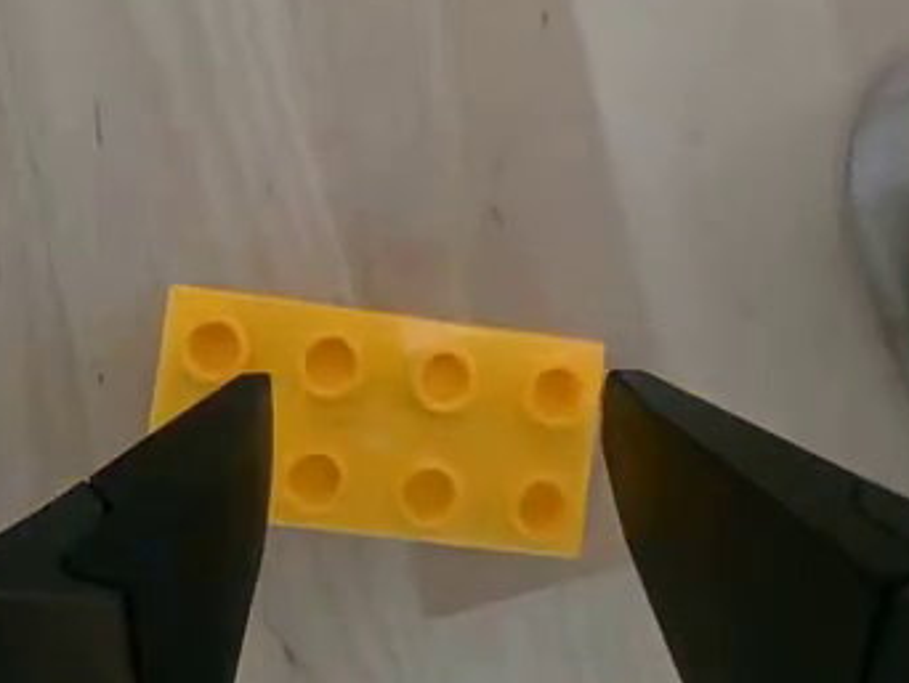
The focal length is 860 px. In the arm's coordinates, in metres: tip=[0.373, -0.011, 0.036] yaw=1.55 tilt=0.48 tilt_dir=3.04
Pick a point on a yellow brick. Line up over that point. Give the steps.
Yellow brick: at (439, 413)
Going straight down, the gripper lands at: (421, 397)
Offset right in the image: about 0.003 m
Offset up in the image: about -0.003 m
Image right, in the arm's axes = (cos(yaw), sin(yaw)) = (cos(1.55), sin(1.55)) = (0.021, 1.000)
Image up, in the arm's axes = (-sin(yaw), cos(yaw)) = (-1.000, 0.021)
Move = offset right * image right + offset up * image up = 0.003 * (0.021, 1.000) + (-0.003) * (-1.000, 0.021) = (0.003, 0.003) m
Goal = tip + move = (0.373, -0.011) + (0.003, 0.003) = (0.376, -0.008) m
Distance to move = sqrt(0.003^2 + 0.003^2) = 0.004 m
Lined up already (within 0.02 m)? 0.004 < 0.02, so yes
